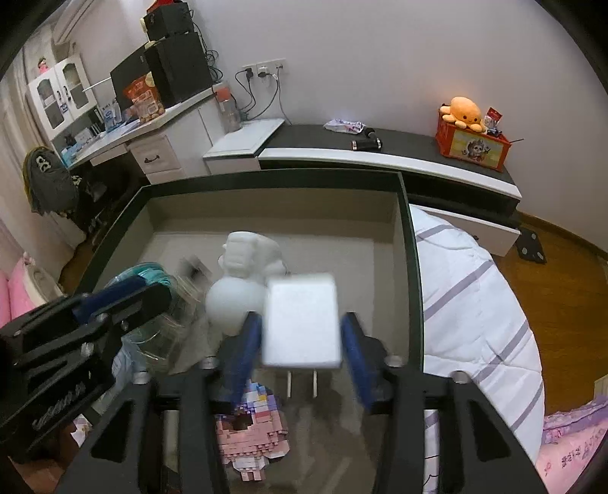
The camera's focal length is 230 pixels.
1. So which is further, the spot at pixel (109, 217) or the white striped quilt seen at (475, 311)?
the spot at pixel (109, 217)
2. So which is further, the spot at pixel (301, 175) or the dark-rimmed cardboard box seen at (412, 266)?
the spot at pixel (301, 175)
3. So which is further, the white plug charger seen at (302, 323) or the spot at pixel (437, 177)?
the spot at pixel (437, 177)
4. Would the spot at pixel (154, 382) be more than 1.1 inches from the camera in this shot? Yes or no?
yes
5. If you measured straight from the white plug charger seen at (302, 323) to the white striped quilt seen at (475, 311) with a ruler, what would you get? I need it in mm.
139 millimetres
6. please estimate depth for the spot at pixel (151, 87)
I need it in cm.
63.5 centimetres
